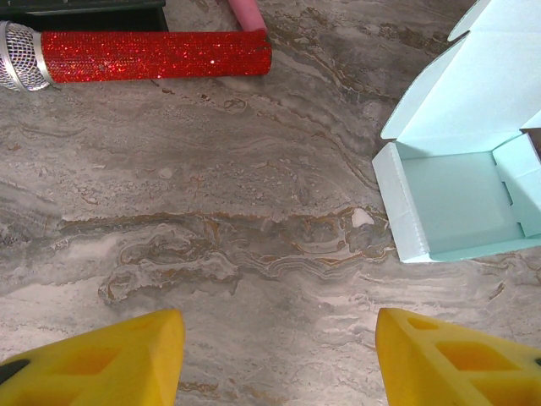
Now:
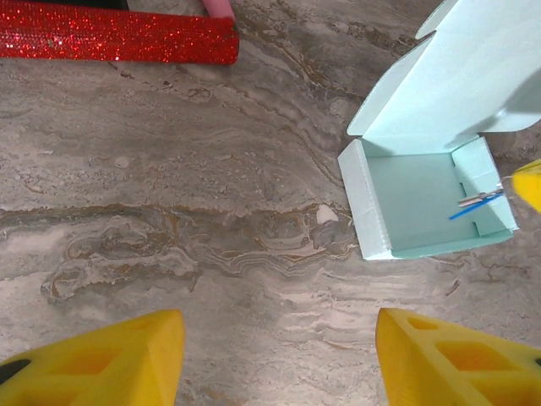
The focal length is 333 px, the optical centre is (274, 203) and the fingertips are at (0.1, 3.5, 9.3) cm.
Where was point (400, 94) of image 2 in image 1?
[434, 96]
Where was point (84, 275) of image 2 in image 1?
[135, 279]
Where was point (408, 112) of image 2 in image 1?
[444, 112]
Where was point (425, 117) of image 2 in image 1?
[462, 116]
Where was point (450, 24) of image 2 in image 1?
[485, 23]
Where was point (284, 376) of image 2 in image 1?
[323, 378]
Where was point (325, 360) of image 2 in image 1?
[364, 363]
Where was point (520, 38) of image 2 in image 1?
out of view
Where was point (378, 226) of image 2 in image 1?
[415, 229]
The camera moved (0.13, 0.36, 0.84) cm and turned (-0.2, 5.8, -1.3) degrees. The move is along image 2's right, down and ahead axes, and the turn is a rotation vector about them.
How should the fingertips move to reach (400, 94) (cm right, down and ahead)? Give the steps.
Match in image 1: (434, 96)
Lens distortion: small
Corrected for the turn = (434, 96) rotated by (0.2, -5.8, 1.3) degrees = (397, 102)
Shift in y = 102 - 94 = 8 px, too small to triangulate
Depth by eye ≈ 25.3 cm
Right of the camera = (x - centre x) × depth / focal length = (400 - 274) × 25.3 / 333 = 9.6 cm
Down from the camera = (y - centre y) × depth / focal length = (94 - 203) × 25.3 / 333 = -8.3 cm
From the fingertips = (right, down, depth) - fingertips = (9.6, -8.3, 25.3) - (0.1, 3.5, 9.3) = (9.5, -11.8, 16.0) cm
Would the fingertips close on that exact spot? no
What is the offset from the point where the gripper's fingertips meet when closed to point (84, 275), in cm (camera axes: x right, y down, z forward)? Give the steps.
Match in image 1: (135, 279)
Lens distortion: small
Corrected for the turn = (135, 279) rotated by (0.2, -5.8, 1.3) degrees = (92, 278)
Shift in x = 92 - 84 = 8 px, too small to triangulate
Depth by eye ≈ 23.4 cm
Right of the camera ≈ -13.5 cm
Down from the camera ≈ 5.1 cm
From the fingertips = (right, down, depth) - fingertips = (-13.5, 5.1, 23.4) - (0.1, 3.5, 9.3) = (-13.6, 1.6, 14.1) cm
Would the fingertips close on that exact spot? no
